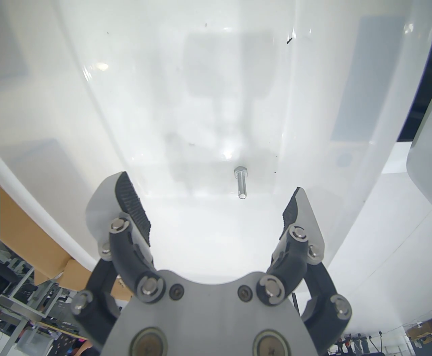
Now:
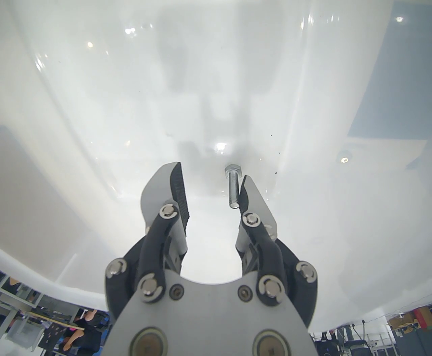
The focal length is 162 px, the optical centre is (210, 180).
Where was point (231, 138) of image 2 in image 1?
[238, 141]
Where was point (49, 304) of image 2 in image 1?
[59, 314]
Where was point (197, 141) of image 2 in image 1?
[211, 147]
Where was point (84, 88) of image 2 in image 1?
[126, 109]
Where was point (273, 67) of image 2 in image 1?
[267, 91]
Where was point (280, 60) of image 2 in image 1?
[273, 86]
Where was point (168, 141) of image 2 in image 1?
[188, 147]
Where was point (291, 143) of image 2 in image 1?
[286, 146]
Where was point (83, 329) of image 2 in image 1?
[91, 341]
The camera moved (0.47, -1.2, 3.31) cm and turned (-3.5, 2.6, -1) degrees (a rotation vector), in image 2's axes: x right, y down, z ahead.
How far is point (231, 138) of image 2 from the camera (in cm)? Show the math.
In image 1: (238, 141)
Lens distortion: small
With the camera's turn undone = (238, 141) rotated by (3.5, -2.6, 1) degrees = (232, 131)
Shift in y = 131 - 138 = -7 px, too small to triangulate
Depth by eye ~ 12.3 cm
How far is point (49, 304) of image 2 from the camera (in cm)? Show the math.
In image 1: (59, 314)
Lens distortion: too large to triangulate
Depth by eye ~ 283.3 cm
